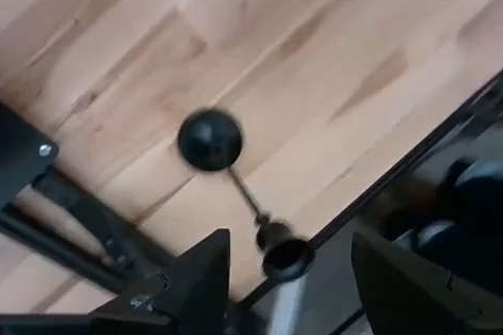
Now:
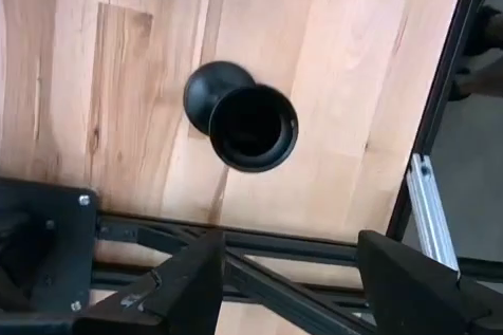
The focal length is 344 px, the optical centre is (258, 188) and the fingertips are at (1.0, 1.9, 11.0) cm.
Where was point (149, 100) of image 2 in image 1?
[158, 104]
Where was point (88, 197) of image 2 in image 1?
[50, 149]
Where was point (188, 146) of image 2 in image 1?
[162, 155]
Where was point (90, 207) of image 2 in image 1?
[45, 159]
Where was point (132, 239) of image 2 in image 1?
[64, 203]
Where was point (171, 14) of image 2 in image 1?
[221, 58]
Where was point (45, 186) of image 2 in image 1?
[7, 110]
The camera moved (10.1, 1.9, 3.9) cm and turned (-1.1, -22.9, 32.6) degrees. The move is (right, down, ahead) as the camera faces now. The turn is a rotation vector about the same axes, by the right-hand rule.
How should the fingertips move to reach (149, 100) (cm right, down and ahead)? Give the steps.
In image 1: (158, 104)
Lens distortion: small
Without the rotation = (158, 104) rotated by (1.1, 22.9, -32.6) degrees = (262, 129)
Shift in x = 262 - 149 = 113 px
Pixels from centre = 262 - 258 = 4 px
Depth = (focal length · move right - pixels from centre · move ahead) / shift = (344 · 10.1 - 4 · 3.9) / 113 = (3474.4 - 15.6) / 113 = 3458.8 / 113 = 30.6 cm
Right of the camera ≈ -9.8 cm
Down from the camera ≈ -7.9 cm
Offset = (right, down, depth) - fingertips = (-9.8, -7.9, 30.6) - (1.0, 1.9, 11.0) = (-10.8, -9.8, 19.6) cm
Would the fingertips close on that exact spot? no
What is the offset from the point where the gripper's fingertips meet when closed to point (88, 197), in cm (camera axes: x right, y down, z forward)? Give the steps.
In image 1: (50, 149)
Lens distortion: small
Without the rotation = (50, 149) rotated by (1.1, 22.9, -32.6) degrees = (210, 215)
Shift in x = 210 - 88 = 122 px
Pixels from centre = 210 - 258 = -48 px
Depth = (focal length · move right - pixels from centre · move ahead) / shift = (344 · 10.1 - (-48) · 3.9) / 122 = (3474.4 - (-187.2)) / 122 = 3661.6 / 122 = 30.0 cm
Right of the camera ≈ -15.0 cm
Down from the camera ≈ 0.7 cm
Offset = (right, down, depth) - fingertips = (-15.0, 0.7, 30.0) - (1.0, 1.9, 11.0) = (-16.0, -1.2, 19.0) cm
Would the fingertips close on that exact spot? no
